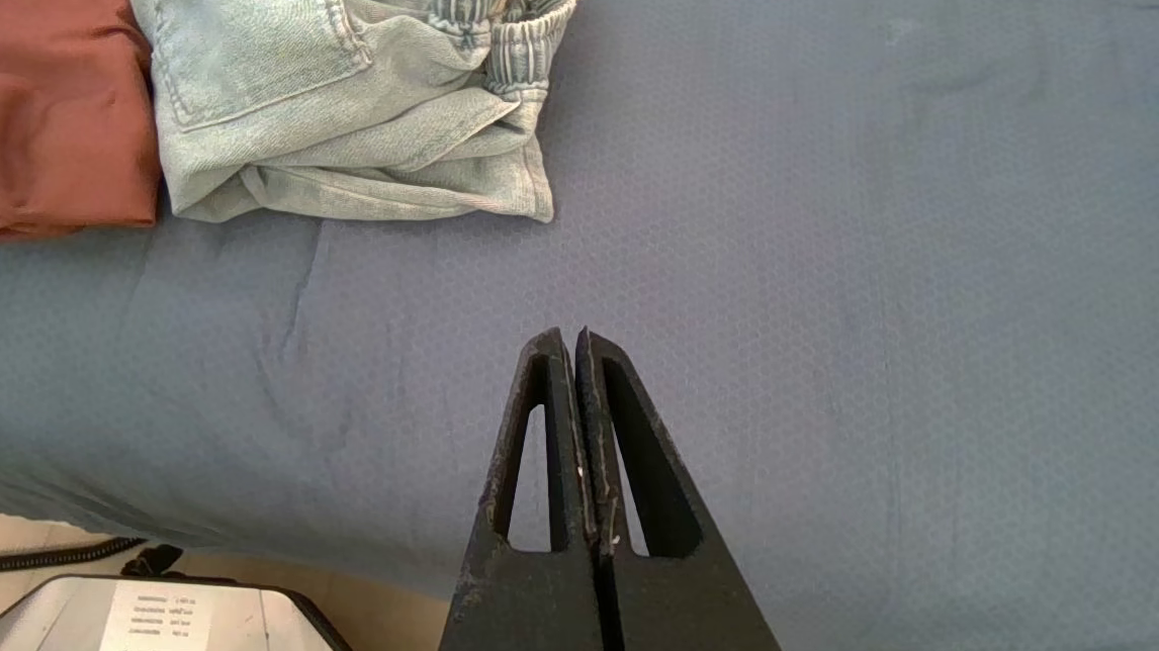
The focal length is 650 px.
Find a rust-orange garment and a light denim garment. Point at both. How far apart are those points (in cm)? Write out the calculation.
Rust-orange garment: at (10, 135), depth ≈ 44.6 cm
Light denim garment: at (352, 102), depth ≈ 42.6 cm
Gap in the image plane ≈ 24.6 cm
Depth gap = 44.6 - 42.6 = 2.0 cm
Total distance = √(gap in the image plane² + depth gap²) = √(24.6² + 2.0²) = 24.7 cm
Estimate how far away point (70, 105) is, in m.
0.46
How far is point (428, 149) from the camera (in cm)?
46.6
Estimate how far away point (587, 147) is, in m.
0.54
